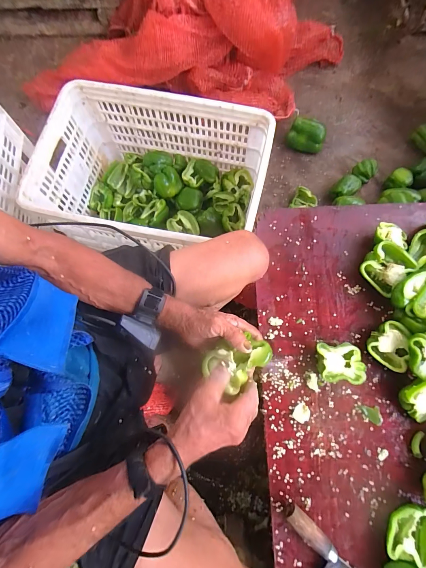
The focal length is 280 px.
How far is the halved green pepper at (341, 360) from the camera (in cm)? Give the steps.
Opposite edges: (316, 365), (365, 365)
Actual size ≈ 8.7 cm
Size in pixels = 365 - 316 = 49 px
Depth = focal length × actual size / size in pixels = 280 × 8.7 / 49 = 49.7 cm
